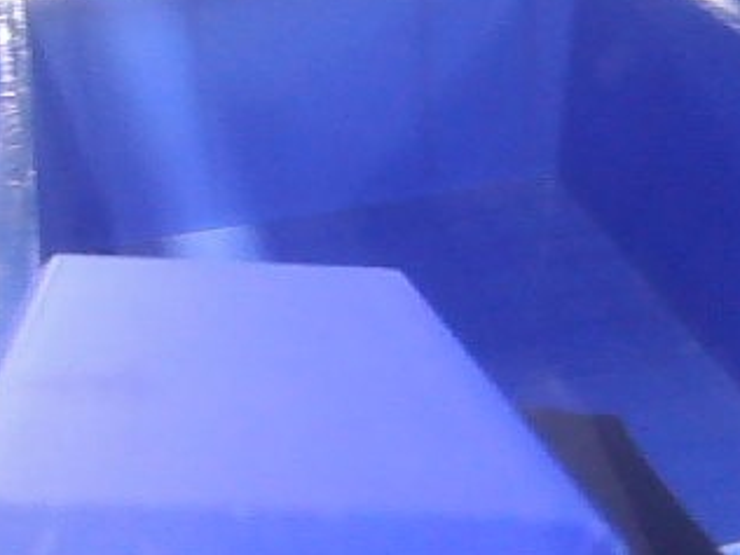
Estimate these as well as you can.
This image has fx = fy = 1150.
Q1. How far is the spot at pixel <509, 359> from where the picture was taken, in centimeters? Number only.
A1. 61.0

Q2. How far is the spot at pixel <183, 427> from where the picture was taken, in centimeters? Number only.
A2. 8.5

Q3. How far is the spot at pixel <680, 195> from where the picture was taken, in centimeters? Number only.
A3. 61.5

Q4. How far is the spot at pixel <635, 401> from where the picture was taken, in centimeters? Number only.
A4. 58.1

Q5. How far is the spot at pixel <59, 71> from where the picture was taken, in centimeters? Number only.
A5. 63.6

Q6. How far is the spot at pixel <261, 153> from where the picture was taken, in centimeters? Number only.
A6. 69.8

